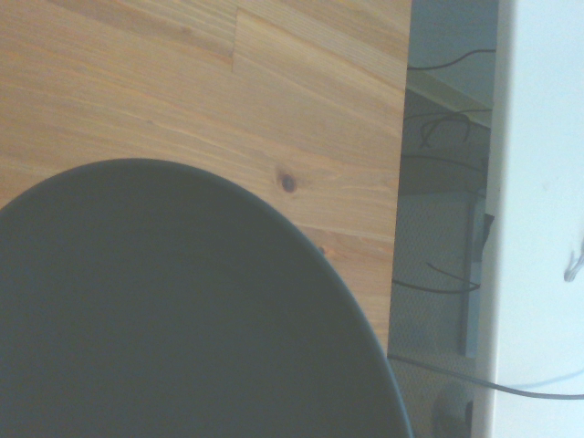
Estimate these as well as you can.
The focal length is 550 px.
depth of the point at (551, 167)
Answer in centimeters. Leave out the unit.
62.4
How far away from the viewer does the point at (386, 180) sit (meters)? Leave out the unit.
0.474
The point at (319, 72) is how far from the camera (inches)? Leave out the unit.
16.8
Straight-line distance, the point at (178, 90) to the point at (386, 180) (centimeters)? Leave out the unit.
20.4
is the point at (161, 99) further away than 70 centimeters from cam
no
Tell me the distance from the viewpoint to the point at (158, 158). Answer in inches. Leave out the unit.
13.2
